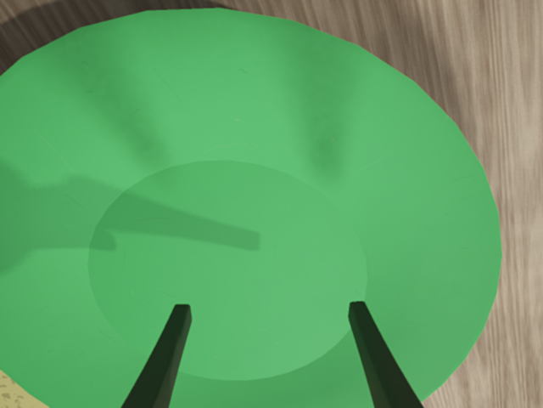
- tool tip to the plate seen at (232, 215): 5 centimetres
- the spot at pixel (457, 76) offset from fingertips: Right 7 centimetres, up 9 centimetres and forward 4 centimetres
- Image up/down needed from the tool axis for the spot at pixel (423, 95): Up
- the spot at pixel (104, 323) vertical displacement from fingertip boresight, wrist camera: Down 4 centimetres
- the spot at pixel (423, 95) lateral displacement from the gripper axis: Right 5 centimetres
